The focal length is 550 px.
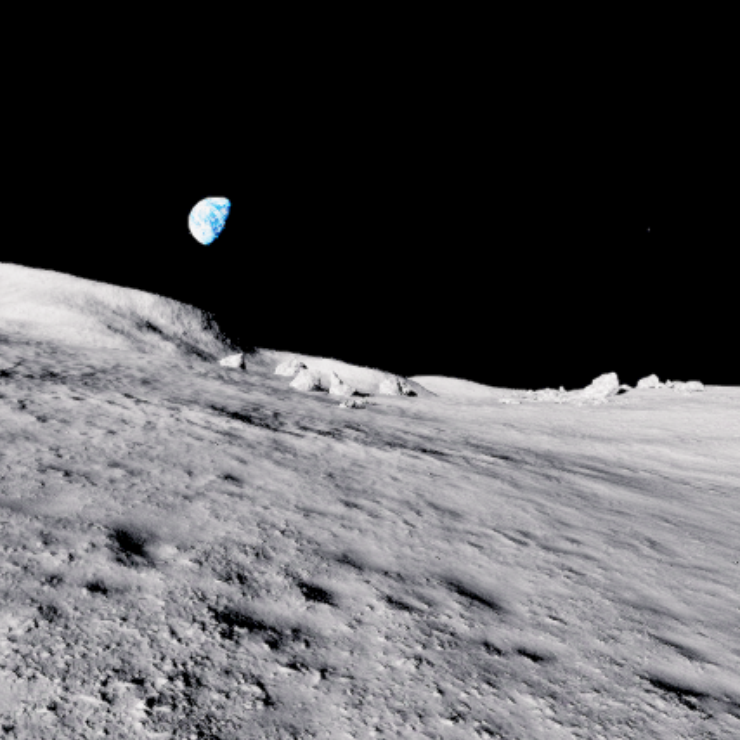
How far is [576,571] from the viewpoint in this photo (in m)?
7.96

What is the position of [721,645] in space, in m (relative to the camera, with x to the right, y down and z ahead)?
(4.13, 3.25, 5.91)

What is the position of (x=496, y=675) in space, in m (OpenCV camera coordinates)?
(1.12, 2.70, 4.63)

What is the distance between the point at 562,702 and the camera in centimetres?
432

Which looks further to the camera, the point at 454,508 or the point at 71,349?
the point at 71,349

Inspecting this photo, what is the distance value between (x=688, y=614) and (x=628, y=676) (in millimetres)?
2603

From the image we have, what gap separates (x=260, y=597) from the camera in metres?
5.60

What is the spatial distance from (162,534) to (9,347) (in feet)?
135

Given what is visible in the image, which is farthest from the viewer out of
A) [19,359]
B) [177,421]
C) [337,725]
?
[19,359]

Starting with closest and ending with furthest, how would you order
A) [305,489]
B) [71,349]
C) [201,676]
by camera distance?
[201,676]
[305,489]
[71,349]

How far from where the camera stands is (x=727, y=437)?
115 ft

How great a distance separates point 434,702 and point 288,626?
5.11 feet

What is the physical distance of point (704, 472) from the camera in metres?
24.6

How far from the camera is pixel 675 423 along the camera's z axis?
1568 inches

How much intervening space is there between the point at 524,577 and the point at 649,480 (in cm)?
1517

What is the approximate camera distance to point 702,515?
46.3 feet

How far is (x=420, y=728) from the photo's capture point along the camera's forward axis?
3769mm

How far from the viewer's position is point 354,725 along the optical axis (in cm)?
373

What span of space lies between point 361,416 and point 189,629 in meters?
27.8

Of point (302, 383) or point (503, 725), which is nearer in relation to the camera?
point (503, 725)

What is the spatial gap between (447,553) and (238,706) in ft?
15.2

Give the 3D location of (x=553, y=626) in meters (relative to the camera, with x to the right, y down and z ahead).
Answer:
(2.06, 2.89, 5.84)

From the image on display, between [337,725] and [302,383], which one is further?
[302,383]
